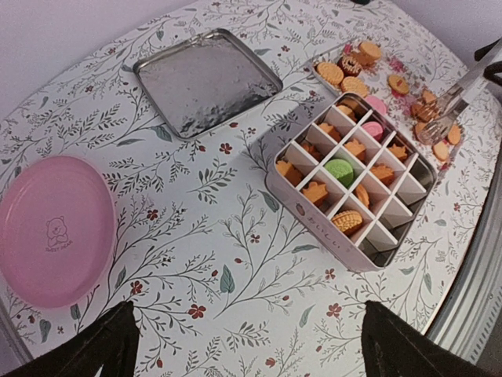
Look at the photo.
Centring the pink plate at 58,224 horizontally in the photo means moving it to the right.
In this photo, the way the pink plate at 58,224 must go, left or right, to reach the rose-print cloth at 238,294 is right.
Vertical direction in the photo, the rose-print cloth at 238,294 to the pink plate at 58,224: up.
